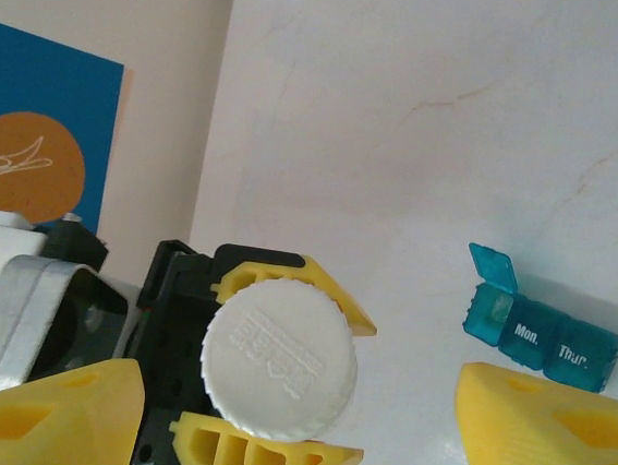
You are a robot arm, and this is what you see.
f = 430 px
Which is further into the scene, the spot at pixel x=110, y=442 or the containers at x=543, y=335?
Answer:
Out of the spot at pixel x=110, y=442 and the containers at x=543, y=335, the one further from the camera is the containers at x=543, y=335.
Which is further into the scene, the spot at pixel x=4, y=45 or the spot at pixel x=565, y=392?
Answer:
Out of the spot at pixel x=4, y=45 and the spot at pixel x=565, y=392, the one further from the camera is the spot at pixel x=4, y=45.
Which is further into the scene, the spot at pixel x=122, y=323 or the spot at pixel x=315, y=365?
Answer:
Out of the spot at pixel x=122, y=323 and the spot at pixel x=315, y=365, the one further from the camera is the spot at pixel x=122, y=323.
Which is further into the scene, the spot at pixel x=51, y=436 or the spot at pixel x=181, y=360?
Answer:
Out of the spot at pixel x=51, y=436 and the spot at pixel x=181, y=360, the one further from the camera is the spot at pixel x=181, y=360.
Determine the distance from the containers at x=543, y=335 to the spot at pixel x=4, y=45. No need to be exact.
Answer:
The distance from the containers at x=543, y=335 to the spot at pixel x=4, y=45 is 28 inches.
